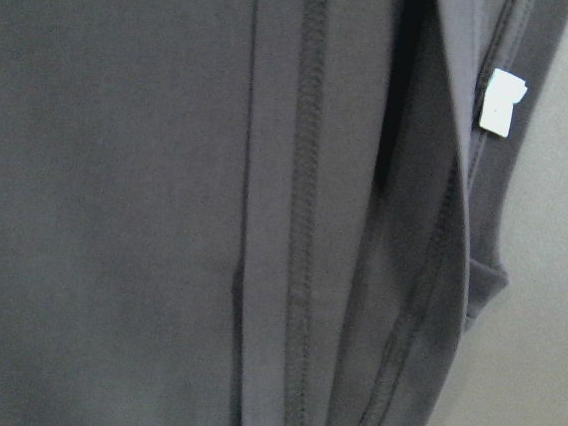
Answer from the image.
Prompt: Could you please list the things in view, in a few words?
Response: Dark grey stitched fabric, small white tag, pale surface

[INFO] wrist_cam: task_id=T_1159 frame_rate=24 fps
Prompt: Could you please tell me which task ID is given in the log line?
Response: The task ID in the log line is T_1159.

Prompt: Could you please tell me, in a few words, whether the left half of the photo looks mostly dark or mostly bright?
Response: Mostly dark

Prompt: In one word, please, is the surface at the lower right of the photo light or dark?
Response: Light

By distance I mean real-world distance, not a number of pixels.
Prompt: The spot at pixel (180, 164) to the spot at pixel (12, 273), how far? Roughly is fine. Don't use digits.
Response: six centimetres

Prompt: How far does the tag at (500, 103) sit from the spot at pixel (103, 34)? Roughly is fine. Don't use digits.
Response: twelve centimetres

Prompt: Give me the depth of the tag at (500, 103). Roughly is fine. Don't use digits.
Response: fifteen centimetres

